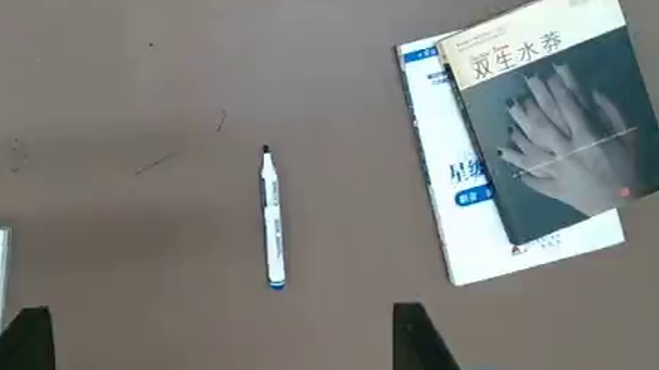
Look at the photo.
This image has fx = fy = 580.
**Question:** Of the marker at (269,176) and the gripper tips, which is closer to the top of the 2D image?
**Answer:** The marker at (269,176) is closer to the top edge than the gripper tips.

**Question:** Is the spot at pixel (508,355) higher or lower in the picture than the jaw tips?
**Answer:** The spot at pixel (508,355) is lower in the picture.

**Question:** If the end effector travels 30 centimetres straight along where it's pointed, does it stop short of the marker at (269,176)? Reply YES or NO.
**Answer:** YES

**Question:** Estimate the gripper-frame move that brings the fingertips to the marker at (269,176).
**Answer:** Go 1.6 centimetres right, 5.8 centimetres down and 38.6 centimetres forward.

